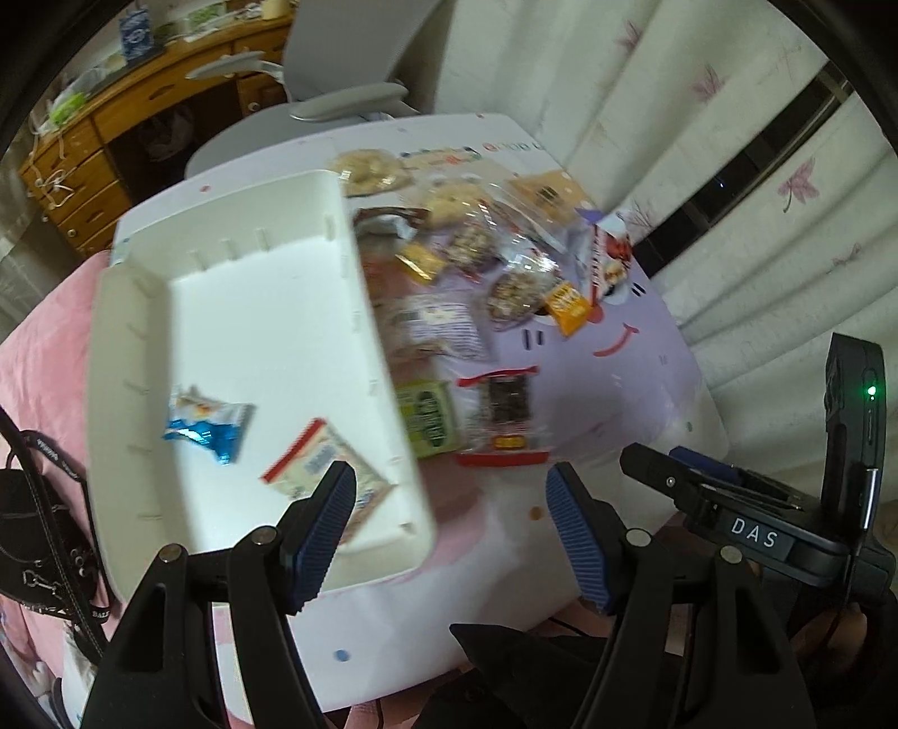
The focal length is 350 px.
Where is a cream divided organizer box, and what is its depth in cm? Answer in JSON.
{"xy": [238, 297], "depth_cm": 28.8}
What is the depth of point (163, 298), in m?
0.270
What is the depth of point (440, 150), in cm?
40.7
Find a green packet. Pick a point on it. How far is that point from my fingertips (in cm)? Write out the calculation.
Where the fingertips would meet: at (447, 471), depth: about 13.1 cm
Green packet: at (425, 406), depth: about 27.4 cm
Forward = object depth - fingertip depth = 27.4 - 13.1 = 14.3 cm
Right of the fingertips: about -1.7 cm
Down from the fingertips: about -1.4 cm
Distance = sqrt(forward^2 + right^2 + down^2) = sqrt(14.3^2 + (-1.7)^2 + (-1.4)^2) = 14.5 cm
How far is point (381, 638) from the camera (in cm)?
22.5
